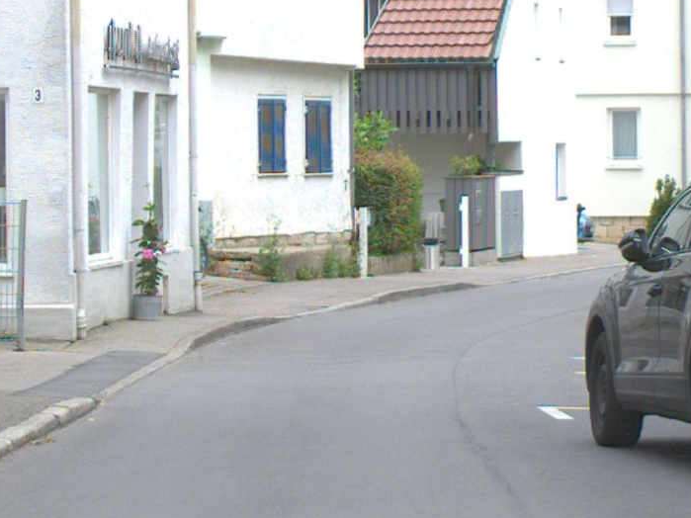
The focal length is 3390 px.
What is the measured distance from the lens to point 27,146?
124ft

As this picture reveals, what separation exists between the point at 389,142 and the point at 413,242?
1865 mm

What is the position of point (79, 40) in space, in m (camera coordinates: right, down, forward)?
(-2.42, -1.99, 30.83)

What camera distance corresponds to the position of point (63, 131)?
101 ft

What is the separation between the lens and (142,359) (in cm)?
2934

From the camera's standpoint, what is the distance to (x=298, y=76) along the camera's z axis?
49.0 meters

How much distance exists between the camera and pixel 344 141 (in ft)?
165

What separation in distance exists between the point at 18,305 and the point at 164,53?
13.6ft

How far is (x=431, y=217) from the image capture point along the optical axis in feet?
181

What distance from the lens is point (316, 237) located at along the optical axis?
4957cm

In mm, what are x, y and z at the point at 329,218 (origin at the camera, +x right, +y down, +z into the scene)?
(-237, -578, 49868)

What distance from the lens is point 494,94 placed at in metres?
63.8

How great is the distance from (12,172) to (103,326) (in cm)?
543

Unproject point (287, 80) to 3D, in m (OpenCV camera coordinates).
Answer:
(-0.83, -2.54, 48.56)

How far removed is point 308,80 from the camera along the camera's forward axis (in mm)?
49255
